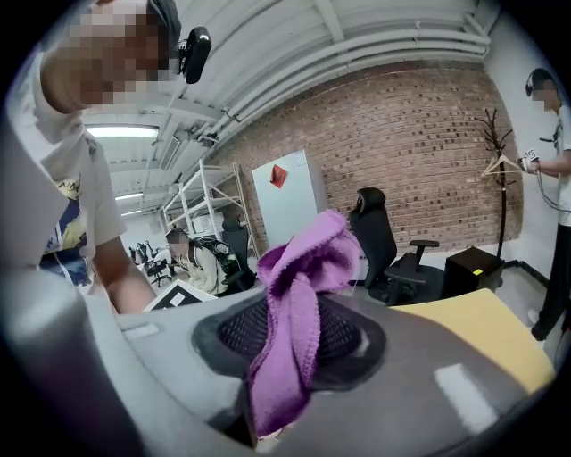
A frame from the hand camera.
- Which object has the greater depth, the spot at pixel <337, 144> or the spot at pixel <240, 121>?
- The spot at pixel <240, 121>.
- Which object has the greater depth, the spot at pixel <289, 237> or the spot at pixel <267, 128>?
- The spot at pixel <267, 128>.
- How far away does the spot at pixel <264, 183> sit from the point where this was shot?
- Approximately 1076 mm.
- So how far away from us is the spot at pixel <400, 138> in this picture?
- Approximately 913 mm.
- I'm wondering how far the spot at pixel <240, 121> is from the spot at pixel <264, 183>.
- Approximately 1214 mm.
